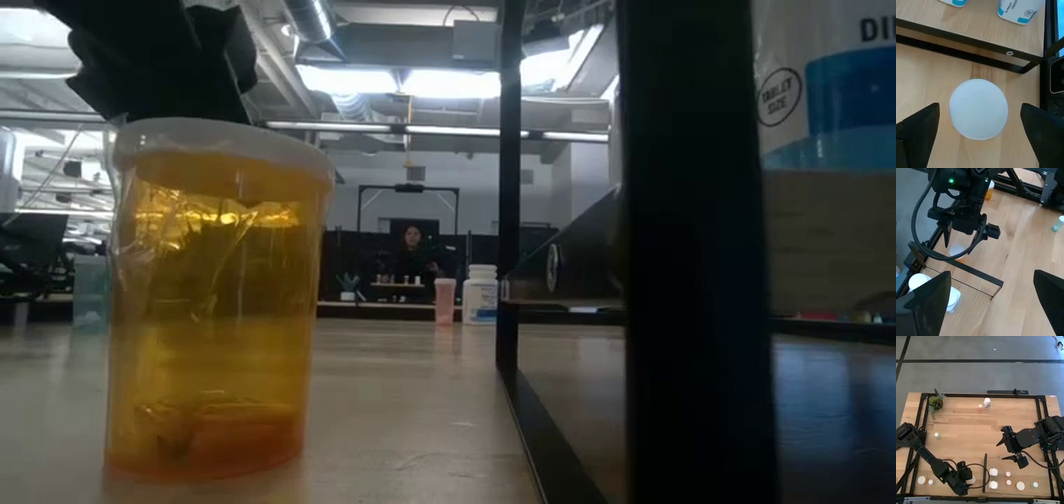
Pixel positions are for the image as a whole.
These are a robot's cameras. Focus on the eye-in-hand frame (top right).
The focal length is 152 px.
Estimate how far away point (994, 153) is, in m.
0.168
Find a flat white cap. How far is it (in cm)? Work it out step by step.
Pixel: (978, 116)
Edge pixels: (978, 78), (978, 140)
Apparent size = 140 - 78 = 62 px
True size ≈ 4.5 cm
Distance = focal length · true size / apparent size = 152 · 4.5 / 62 = 11.0 cm
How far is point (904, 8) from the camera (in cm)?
15.0
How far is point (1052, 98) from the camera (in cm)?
18.6
